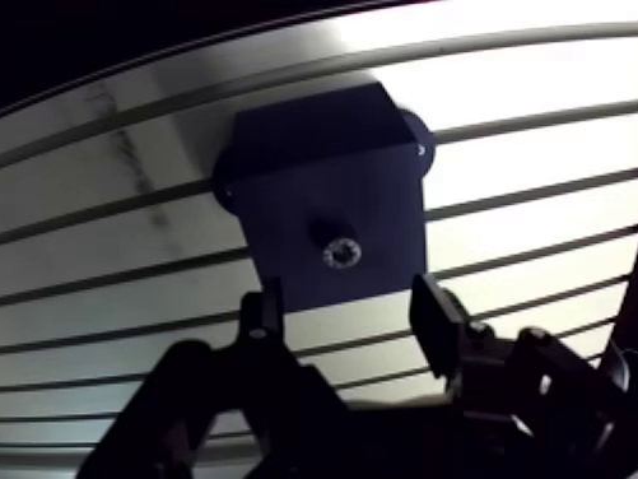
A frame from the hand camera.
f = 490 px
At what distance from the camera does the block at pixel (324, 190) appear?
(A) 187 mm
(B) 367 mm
A

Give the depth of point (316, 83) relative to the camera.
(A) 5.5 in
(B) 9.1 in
B

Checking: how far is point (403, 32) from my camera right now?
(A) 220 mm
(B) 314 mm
A

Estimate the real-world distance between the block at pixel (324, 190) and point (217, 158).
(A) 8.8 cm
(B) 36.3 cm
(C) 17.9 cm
A

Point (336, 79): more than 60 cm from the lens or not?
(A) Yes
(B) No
B

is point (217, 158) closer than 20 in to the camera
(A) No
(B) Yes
B

